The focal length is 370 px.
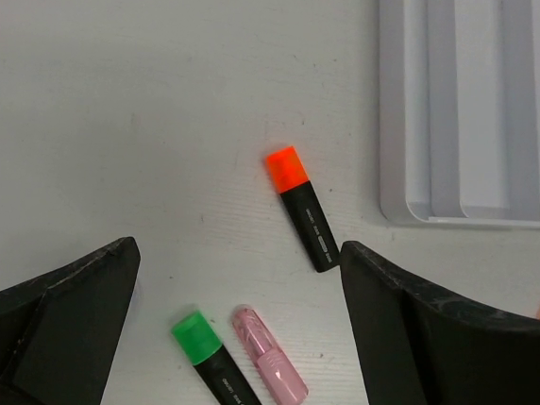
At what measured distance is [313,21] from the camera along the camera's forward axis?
1.100 ft

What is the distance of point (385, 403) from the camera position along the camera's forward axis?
100 millimetres

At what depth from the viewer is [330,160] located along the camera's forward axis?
1.062 ft

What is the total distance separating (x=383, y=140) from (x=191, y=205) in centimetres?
17.3

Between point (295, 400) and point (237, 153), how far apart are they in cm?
20.0

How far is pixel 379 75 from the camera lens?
34.2cm

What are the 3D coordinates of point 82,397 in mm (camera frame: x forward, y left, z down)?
(101, 53, 56)

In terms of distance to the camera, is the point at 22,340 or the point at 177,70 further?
the point at 177,70

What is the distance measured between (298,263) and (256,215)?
5.3 centimetres

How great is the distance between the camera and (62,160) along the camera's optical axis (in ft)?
0.917

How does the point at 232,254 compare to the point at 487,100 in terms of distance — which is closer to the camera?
the point at 232,254

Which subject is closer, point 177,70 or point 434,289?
point 434,289

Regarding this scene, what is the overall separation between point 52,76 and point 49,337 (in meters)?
0.268

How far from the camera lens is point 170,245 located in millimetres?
289

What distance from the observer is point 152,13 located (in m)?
0.307

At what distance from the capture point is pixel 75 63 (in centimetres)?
28.9

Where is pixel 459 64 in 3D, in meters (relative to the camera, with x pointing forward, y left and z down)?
(0.356, -0.177, -0.129)
